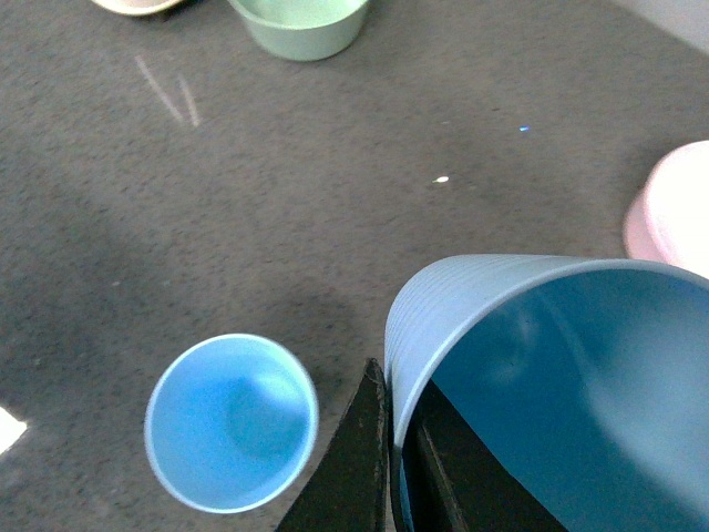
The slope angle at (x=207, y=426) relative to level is 77 degrees.
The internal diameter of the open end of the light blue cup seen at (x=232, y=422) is 7.1 centimeters.
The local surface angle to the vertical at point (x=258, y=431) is 86 degrees.
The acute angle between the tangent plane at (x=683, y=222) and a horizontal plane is 7 degrees.
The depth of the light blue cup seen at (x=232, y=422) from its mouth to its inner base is 7.6 centimeters.
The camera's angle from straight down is 21 degrees.
